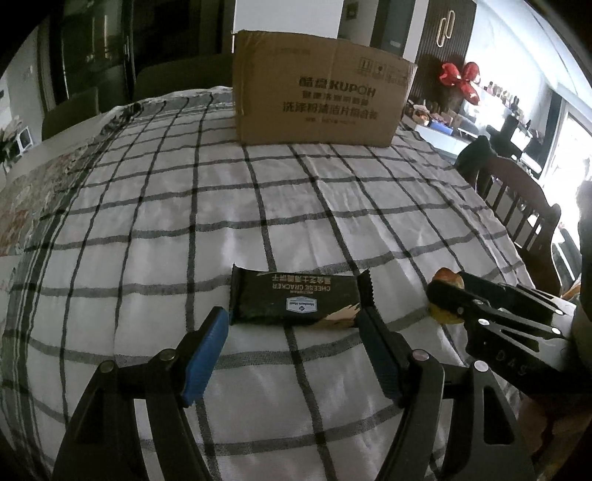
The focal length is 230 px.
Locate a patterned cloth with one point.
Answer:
(19, 215)

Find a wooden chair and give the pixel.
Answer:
(518, 207)

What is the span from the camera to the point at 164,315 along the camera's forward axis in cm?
12.5

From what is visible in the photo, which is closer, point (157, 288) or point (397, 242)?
point (157, 288)

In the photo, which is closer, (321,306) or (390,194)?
(321,306)

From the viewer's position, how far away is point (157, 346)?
0.366 feet

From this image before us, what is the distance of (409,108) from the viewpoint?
1.75 m

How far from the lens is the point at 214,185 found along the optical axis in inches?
8.12

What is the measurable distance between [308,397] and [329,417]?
0.02 m

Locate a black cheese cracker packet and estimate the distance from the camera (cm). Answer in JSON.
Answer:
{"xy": [296, 299], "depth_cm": 13.5}

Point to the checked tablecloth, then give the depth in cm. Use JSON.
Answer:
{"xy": [259, 207], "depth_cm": 19.2}

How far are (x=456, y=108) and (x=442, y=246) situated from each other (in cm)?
275.5

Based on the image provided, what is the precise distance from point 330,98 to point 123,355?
1.040 feet

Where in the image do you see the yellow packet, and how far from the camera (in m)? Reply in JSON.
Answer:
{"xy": [448, 276], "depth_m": 0.141}

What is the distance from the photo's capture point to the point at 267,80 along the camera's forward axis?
19.3 centimetres

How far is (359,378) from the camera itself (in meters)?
0.12

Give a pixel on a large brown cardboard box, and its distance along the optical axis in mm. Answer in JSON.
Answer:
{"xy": [318, 107], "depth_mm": 235}

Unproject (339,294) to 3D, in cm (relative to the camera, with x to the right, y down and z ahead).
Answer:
(2.9, 2.7, 14.0)

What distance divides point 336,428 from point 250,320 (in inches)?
3.21

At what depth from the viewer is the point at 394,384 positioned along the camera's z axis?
2.53 inches

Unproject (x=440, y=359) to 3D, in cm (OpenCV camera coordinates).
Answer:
(10.2, 7.5, 12.1)

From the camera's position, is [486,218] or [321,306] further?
[486,218]

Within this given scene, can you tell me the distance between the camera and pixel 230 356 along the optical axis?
0.12m
